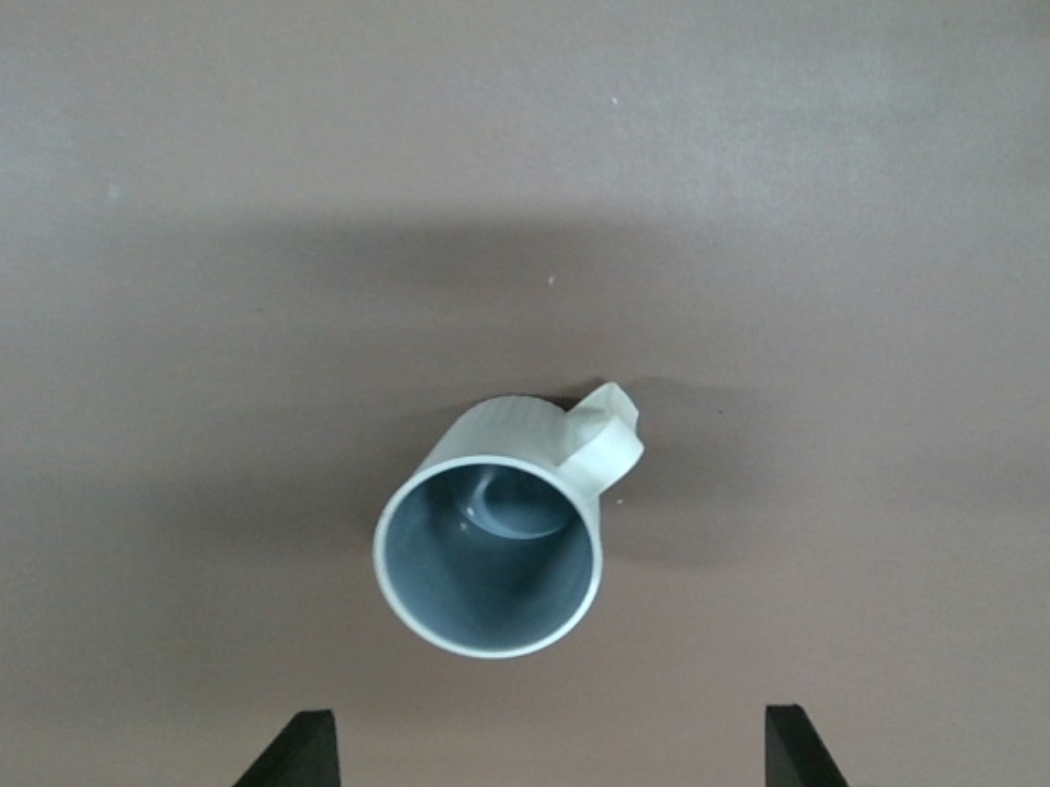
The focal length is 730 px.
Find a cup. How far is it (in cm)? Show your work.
Pixel: (487, 549)
Endpoints: (456, 653), (538, 399)
Span in pixels = √((538 − 456)² + (653 − 399)²) = 267 px
Physical span ≈ 11.9 cm
Depth = focal length × physical span ÷ span in pixels = 730 × 11.9 ÷ 267 = 32.5 cm
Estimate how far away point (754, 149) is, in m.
0.308
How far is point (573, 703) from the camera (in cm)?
40.4
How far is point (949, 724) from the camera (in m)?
0.403
